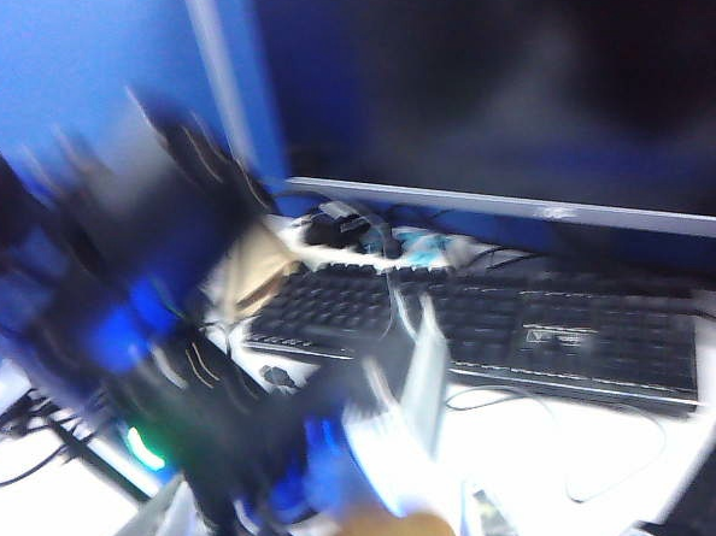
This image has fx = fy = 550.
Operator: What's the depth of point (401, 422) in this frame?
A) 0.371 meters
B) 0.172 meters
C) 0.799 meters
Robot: B)
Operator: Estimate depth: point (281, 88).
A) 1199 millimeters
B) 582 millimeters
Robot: B)
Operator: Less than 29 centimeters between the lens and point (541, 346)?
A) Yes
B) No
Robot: B)
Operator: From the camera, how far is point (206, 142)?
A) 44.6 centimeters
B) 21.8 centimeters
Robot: B)
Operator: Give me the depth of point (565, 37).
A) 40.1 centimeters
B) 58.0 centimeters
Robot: A)
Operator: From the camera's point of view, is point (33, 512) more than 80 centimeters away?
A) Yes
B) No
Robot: B)
